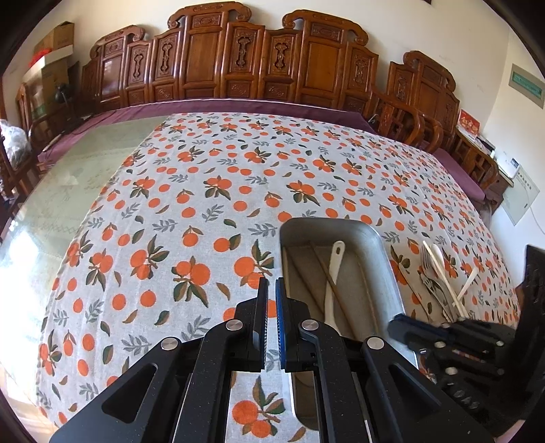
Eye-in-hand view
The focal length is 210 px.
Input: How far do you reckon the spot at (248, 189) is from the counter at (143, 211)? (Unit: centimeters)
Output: around 17 centimeters
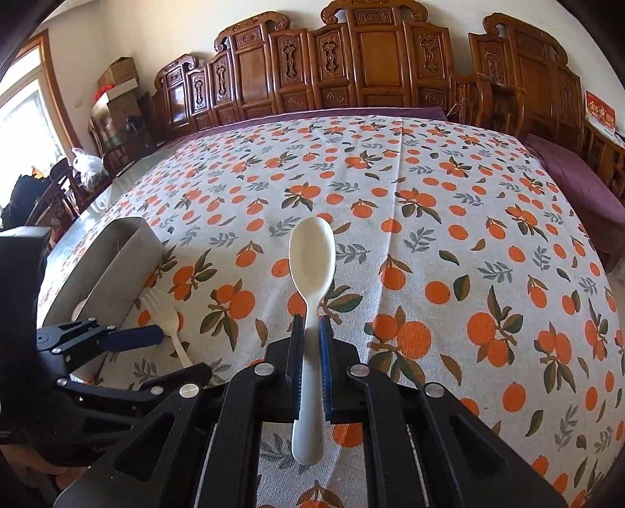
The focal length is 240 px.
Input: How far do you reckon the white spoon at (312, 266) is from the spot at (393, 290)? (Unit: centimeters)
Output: around 7 centimeters
